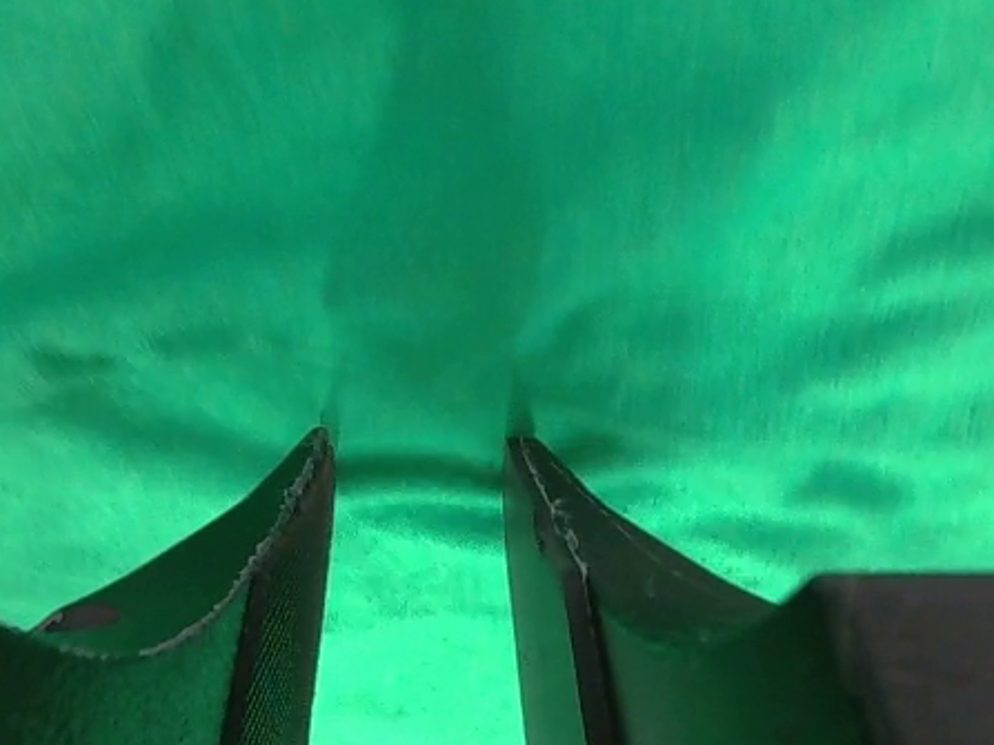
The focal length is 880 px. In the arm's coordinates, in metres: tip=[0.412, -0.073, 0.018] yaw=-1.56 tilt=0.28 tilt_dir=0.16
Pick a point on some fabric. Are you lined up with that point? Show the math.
Fabric: pixel (701, 141)
Spot straight below the gripper: (425, 446)
Offset right in the picture ≈ 0.036 m
Offset up in the picture ≈ 0.059 m
Picture right, in the arm's axes = (cos(yaw), sin(yaw)) = (cos(-1.56), sin(-1.56)) = (0.011, -1.000)
Picture up, in the arm's axes = (-sin(yaw), cos(yaw)) = (1.000, 0.011)
Move = offset right × picture right + offset up × picture up = 0.036 × (0.011, -1.000) + 0.059 × (1.000, 0.011) = (0.059, -0.035) m
New position = tip + move = (0.412, -0.073) + (0.059, -0.035) = (0.471, -0.108) m
Length of the move = √(0.059² + (-0.035)²) = 0.069 m
Lined up (within 0.02 m)? 0.069 ≥ 0.02, so no
